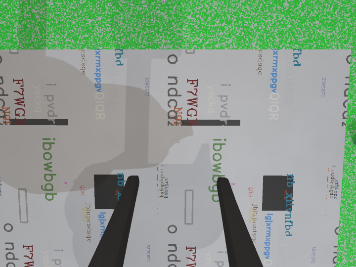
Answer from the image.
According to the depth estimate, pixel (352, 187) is 160 mm from the camera.
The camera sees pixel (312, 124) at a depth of 156 mm.
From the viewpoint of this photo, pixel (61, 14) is 152 mm away.
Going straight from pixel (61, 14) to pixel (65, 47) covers 25 mm.
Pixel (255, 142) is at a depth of 157 mm.
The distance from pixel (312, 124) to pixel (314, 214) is 74 mm.
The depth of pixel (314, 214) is 161 mm.
